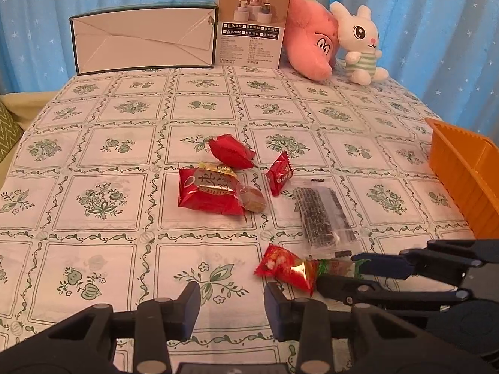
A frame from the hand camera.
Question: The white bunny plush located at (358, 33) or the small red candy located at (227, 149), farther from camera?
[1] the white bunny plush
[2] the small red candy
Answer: 1

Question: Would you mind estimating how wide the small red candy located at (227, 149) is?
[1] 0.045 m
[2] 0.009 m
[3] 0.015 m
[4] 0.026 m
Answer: 4

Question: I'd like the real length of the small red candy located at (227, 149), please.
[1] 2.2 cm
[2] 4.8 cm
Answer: 2

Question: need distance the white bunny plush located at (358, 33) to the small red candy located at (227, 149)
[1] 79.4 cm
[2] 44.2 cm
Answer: 2

